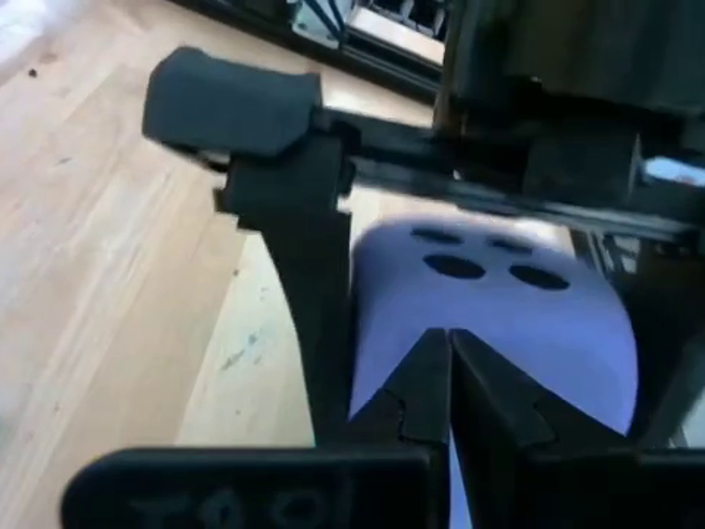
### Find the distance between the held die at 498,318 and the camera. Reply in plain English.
Relative to the camera, the held die at 498,318 sits at a depth of 11.7 cm.

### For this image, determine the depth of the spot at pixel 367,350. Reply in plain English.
In this image, the depth of the spot at pixel 367,350 is roughly 11.5 cm.

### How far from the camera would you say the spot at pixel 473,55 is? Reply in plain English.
The distance from the camera to the spot at pixel 473,55 comes out to 9.9 cm.

